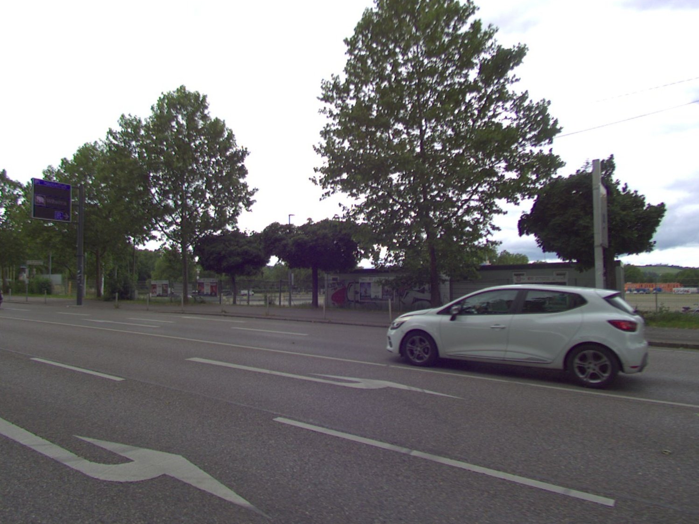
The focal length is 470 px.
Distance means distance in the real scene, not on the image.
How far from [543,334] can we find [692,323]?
1.72 metres

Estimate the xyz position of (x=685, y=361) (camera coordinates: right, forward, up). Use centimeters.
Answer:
(417, 625, -121)

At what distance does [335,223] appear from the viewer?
2326 cm

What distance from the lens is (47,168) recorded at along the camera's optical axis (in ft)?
110

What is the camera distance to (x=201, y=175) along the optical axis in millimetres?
27971

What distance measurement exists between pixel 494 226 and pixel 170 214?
64.8 feet

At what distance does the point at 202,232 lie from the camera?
93.2 ft

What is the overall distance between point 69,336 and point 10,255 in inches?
1719

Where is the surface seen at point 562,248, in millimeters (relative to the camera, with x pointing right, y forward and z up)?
(7605, 17599, 466)

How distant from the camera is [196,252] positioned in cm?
2842

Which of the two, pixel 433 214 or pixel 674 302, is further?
pixel 433 214

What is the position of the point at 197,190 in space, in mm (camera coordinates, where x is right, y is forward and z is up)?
(-10360, 30983, 4721)

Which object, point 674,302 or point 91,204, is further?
point 91,204

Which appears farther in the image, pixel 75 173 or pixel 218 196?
pixel 75 173

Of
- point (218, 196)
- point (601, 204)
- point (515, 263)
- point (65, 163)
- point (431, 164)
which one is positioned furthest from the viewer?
point (65, 163)

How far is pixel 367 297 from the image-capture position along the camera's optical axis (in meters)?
23.7

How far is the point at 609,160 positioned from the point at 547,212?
2605 millimetres

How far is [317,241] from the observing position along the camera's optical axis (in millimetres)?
22081

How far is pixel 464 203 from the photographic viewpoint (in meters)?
22.4

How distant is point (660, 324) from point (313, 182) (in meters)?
15.2

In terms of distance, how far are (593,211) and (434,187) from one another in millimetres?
5971

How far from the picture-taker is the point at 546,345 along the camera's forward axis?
23.2 ft

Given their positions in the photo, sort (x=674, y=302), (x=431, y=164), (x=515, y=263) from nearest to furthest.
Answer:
(x=674, y=302) < (x=431, y=164) < (x=515, y=263)
